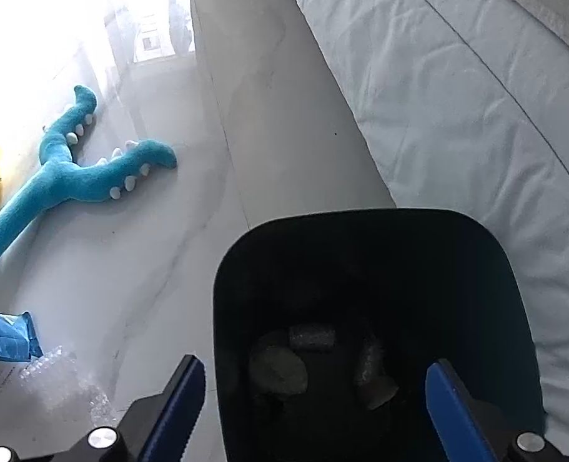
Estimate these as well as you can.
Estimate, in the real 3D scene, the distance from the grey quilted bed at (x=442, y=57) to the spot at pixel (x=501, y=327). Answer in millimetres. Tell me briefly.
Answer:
Somewhere around 222 millimeters.
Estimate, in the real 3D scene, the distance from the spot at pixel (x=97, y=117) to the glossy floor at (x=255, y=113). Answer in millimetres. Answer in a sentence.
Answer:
The distance is about 297 millimeters.
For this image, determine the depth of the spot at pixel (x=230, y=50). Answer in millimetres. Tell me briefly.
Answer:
Estimated at 742 millimeters.
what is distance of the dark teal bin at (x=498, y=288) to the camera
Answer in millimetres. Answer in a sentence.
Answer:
Its depth is about 260 millimeters.
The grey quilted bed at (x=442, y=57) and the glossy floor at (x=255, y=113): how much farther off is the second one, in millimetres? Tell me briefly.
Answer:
Just about 397 millimeters.
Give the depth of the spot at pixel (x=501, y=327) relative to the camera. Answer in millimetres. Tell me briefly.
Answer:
Roughly 262 millimeters from the viewpoint.
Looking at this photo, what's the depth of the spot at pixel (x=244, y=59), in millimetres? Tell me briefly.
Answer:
Maybe 732 millimeters.
